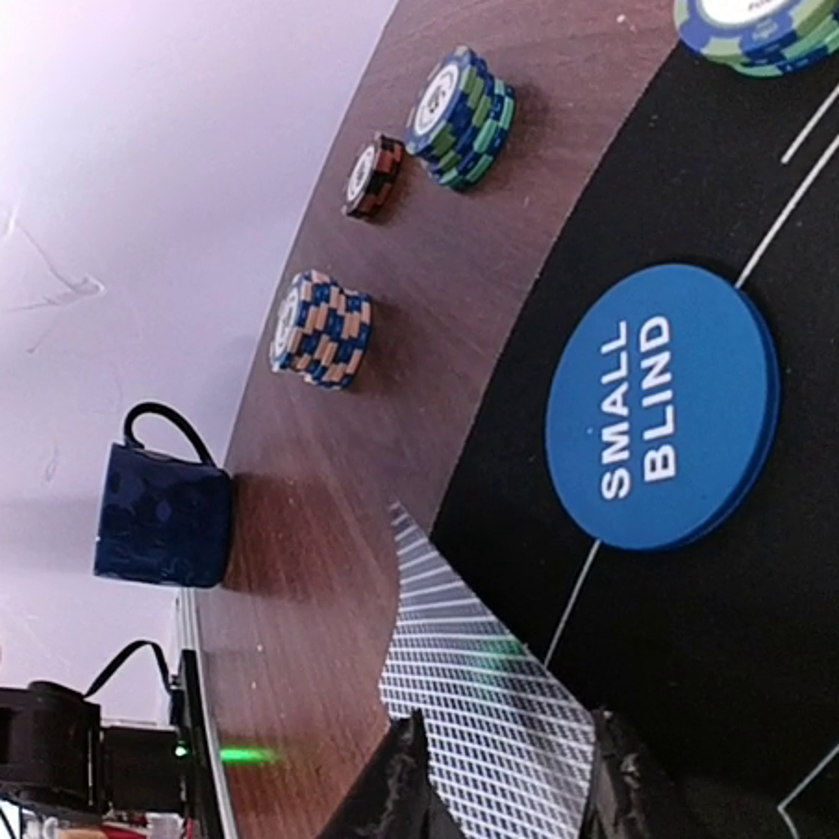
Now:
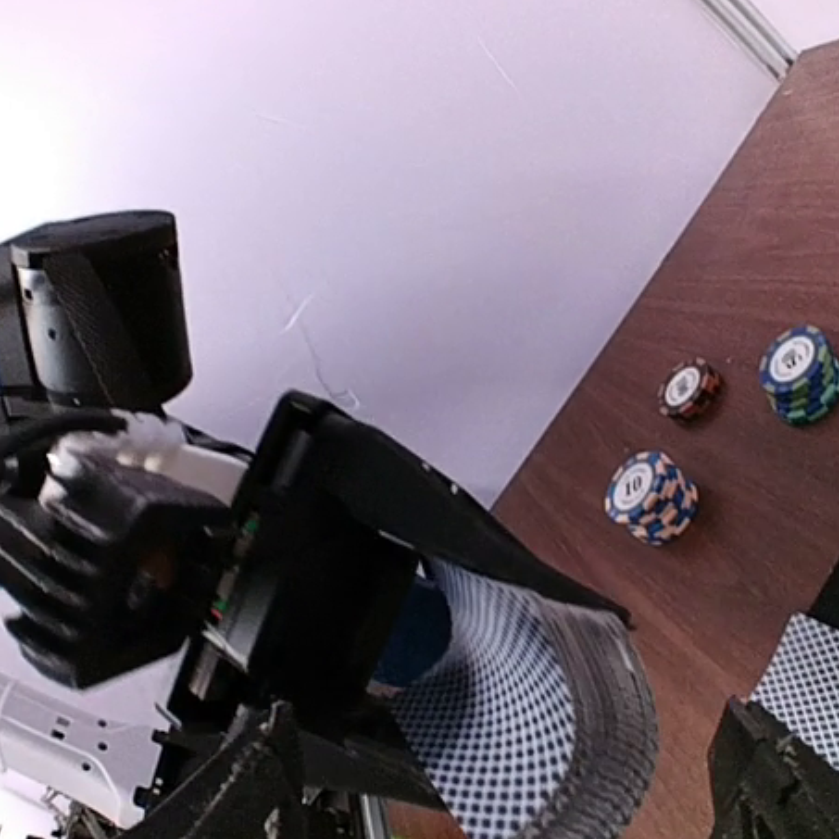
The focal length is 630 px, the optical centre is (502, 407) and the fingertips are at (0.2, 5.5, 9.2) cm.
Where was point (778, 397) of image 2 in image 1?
[425, 157]
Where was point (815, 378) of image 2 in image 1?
[460, 118]
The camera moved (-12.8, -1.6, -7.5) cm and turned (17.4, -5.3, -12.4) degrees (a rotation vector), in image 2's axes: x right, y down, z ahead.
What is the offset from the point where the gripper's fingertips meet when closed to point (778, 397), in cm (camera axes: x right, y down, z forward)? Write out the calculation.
In image 1: (425, 157)
Lens distortion: too large to triangulate
Estimated depth ≈ 28.1 cm
Right of the camera ≈ 13.2 cm
Down from the camera ≈ -0.5 cm
Offset = (right, down, depth) − fingertips = (13.2, -0.5, 28.1) − (0.2, 5.5, 9.2) = (13.0, -6.0, 18.9) cm
Is that point where the fingertips would close? no
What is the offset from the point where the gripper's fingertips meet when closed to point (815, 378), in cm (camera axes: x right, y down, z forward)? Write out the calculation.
In image 1: (460, 118)
Lens distortion: too large to triangulate
Estimated depth ≈ 26.6 cm
Right of the camera ≈ 14.5 cm
Down from the camera ≈ -1.3 cm
Offset = (right, down, depth) − fingertips = (14.5, -1.3, 26.6) − (0.2, 5.5, 9.2) = (14.3, -6.8, 17.4) cm
Is that point where the fingertips would close? no
